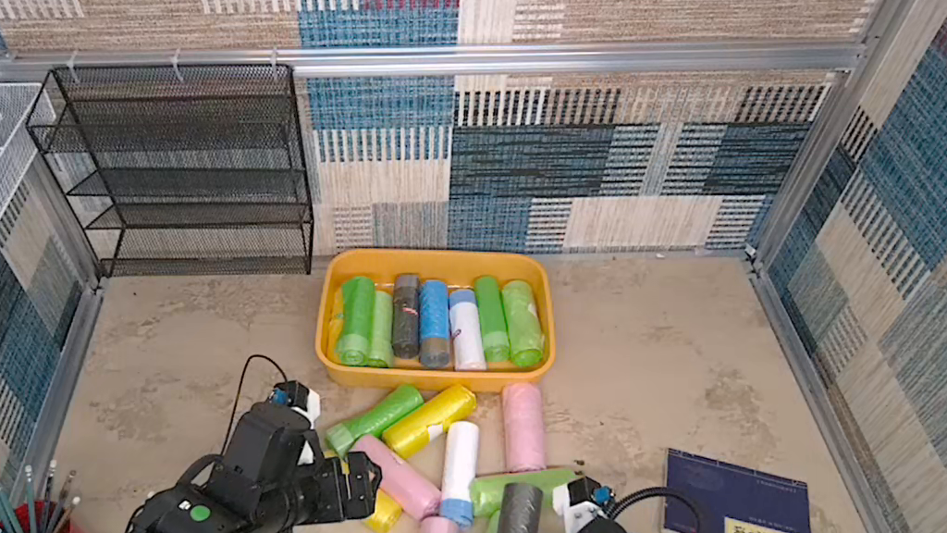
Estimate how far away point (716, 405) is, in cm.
104.7
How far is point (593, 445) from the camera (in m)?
1.00
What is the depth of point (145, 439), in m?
1.00
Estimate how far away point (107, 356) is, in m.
1.11
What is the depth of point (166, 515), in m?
0.56
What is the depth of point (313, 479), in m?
0.71
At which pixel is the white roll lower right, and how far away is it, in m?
(463, 317), 1.091 m
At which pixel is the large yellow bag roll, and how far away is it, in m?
(334, 319), 1.093 m
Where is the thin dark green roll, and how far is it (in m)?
(490, 300), 1.131 m
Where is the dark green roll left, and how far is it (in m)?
(358, 304), 1.075 m
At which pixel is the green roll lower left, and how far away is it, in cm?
(384, 322), 108.7 cm
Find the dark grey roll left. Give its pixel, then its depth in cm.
(407, 290), 113.1 cm
